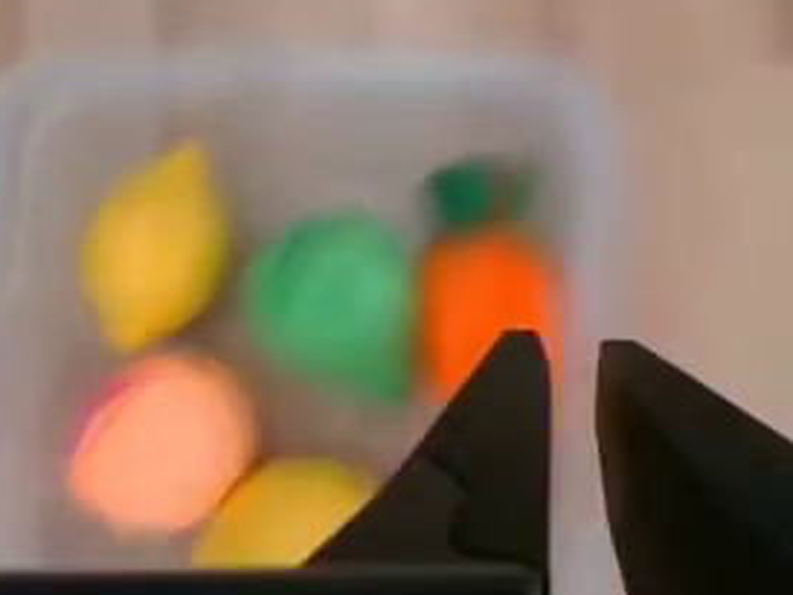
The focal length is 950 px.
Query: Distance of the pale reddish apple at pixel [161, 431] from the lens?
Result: 25.5 cm.
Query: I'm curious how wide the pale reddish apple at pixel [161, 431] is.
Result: 5.4 cm.
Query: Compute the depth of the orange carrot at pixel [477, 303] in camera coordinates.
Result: 26.4 cm.
